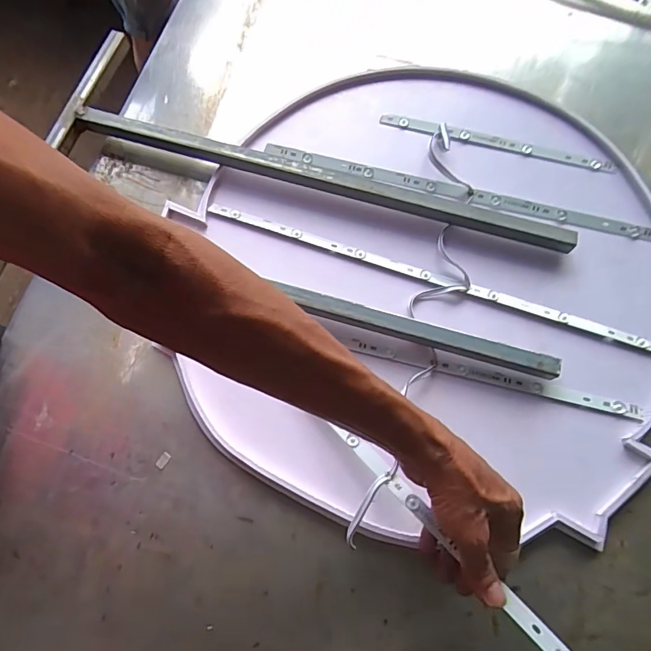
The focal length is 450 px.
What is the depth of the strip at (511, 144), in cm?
55.5
